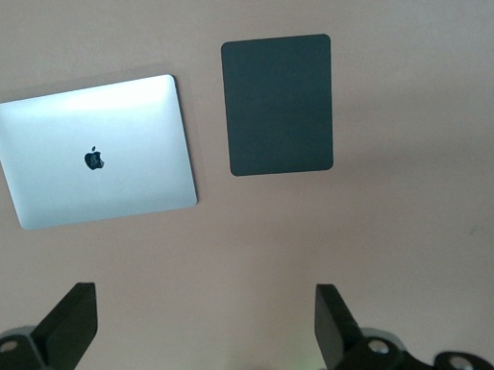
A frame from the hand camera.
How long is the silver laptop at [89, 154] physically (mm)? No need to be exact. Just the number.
304

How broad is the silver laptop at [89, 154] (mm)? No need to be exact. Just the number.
212

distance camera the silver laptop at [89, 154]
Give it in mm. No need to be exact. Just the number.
594

